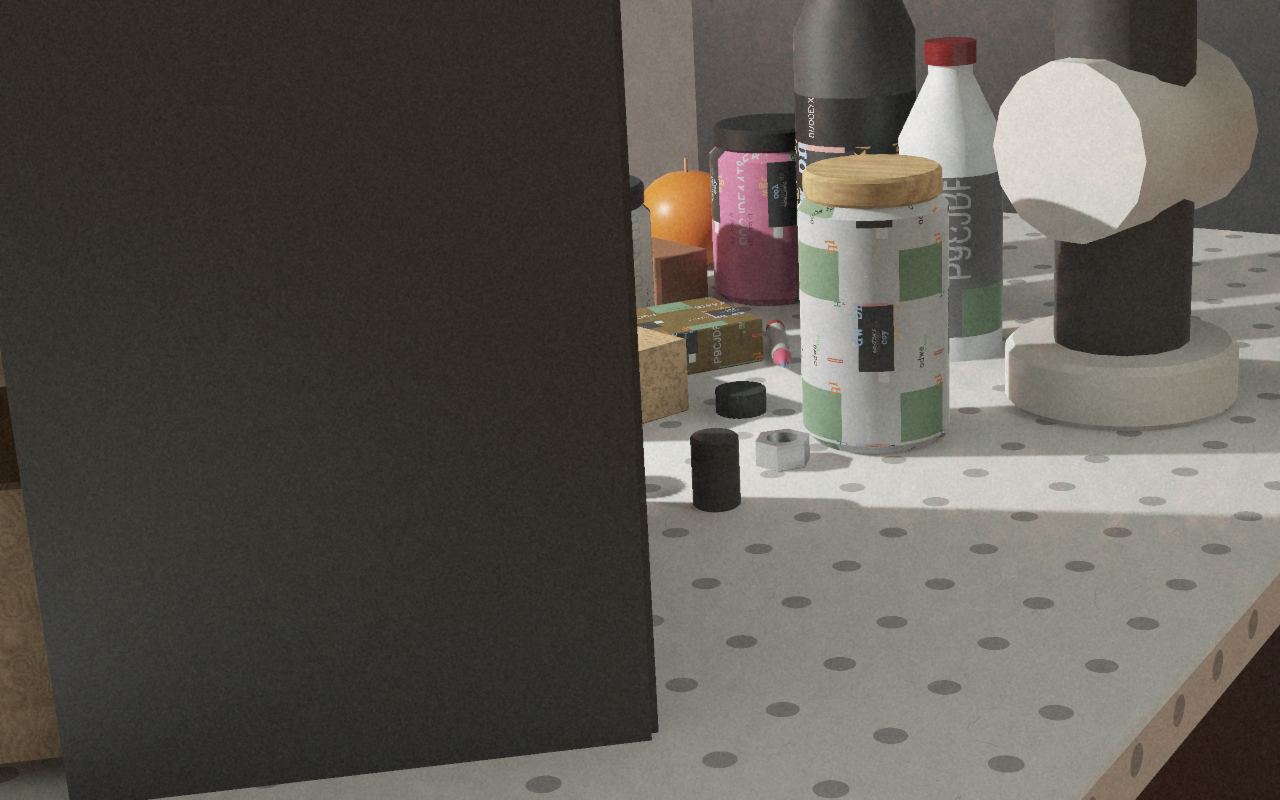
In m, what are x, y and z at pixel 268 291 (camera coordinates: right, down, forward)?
(-0.125, -0.037, 0.663)

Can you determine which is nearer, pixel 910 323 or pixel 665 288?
pixel 910 323

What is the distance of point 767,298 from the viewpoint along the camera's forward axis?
51.94 inches

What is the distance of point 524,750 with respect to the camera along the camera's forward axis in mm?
727

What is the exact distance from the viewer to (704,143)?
5.600 feet

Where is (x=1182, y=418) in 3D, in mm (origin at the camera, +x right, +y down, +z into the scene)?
(286, 10, 1039)

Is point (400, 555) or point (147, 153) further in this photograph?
point (400, 555)

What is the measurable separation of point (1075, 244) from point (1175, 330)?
72mm

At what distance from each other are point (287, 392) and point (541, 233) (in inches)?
4.04

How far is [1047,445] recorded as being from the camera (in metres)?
1.028

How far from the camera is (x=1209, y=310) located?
1.261 meters

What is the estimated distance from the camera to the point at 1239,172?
1.058 m

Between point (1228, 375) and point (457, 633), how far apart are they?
522mm

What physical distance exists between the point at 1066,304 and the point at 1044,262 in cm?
34.5

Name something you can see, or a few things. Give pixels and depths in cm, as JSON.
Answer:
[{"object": "marker", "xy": [778, 343], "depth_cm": 119.6}, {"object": "cap", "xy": [740, 399], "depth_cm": 109.3}]

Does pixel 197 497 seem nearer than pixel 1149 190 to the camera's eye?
Yes

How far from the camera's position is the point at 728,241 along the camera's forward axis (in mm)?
1321

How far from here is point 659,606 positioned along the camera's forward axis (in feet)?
2.797
